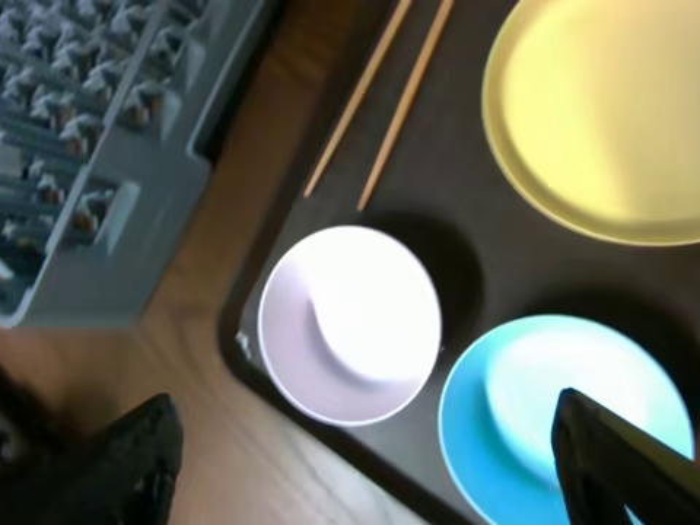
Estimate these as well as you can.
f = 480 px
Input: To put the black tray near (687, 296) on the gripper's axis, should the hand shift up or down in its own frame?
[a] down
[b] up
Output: a
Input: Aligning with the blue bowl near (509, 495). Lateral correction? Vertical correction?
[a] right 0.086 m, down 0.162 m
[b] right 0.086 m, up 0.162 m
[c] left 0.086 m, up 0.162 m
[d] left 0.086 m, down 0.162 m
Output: a
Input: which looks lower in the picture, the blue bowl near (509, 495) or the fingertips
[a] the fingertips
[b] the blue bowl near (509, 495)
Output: b
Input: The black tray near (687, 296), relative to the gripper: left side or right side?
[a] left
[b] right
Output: b
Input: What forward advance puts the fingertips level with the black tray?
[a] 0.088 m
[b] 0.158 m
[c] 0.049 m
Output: b
